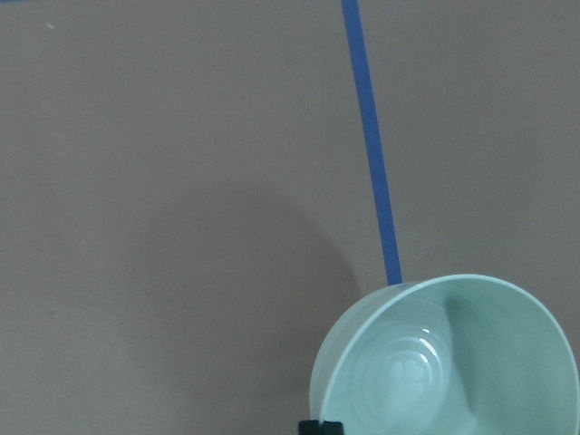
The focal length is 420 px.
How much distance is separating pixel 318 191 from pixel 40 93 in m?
0.156

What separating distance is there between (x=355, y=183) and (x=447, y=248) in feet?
0.254

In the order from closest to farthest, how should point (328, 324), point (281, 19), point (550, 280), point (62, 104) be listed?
point (62, 104), point (281, 19), point (328, 324), point (550, 280)

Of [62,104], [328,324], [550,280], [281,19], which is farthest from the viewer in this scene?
[550,280]

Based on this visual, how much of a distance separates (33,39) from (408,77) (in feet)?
0.677

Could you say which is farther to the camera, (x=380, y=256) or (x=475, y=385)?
(x=380, y=256)

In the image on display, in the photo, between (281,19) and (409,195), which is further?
(409,195)

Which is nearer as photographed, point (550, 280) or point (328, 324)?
point (328, 324)

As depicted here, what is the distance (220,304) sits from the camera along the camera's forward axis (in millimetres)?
245

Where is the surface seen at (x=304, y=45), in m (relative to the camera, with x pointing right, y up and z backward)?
(0.008, 0.100, -0.242)

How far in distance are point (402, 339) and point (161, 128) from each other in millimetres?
173

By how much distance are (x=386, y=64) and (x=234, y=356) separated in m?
0.197

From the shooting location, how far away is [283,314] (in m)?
0.254

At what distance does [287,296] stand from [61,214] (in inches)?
5.21

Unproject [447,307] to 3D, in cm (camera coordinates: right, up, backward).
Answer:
(8.3, -4.6, -22.3)

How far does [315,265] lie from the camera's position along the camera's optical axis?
25.6cm

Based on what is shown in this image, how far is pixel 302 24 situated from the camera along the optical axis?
9.45 inches

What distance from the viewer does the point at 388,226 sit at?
26.5 centimetres

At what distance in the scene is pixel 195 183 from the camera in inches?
9.25

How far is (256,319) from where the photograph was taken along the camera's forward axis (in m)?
0.251

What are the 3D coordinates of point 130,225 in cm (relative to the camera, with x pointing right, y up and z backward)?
(-8.7, -0.3, -22.9)

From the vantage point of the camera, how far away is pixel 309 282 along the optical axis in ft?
0.840

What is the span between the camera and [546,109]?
284mm
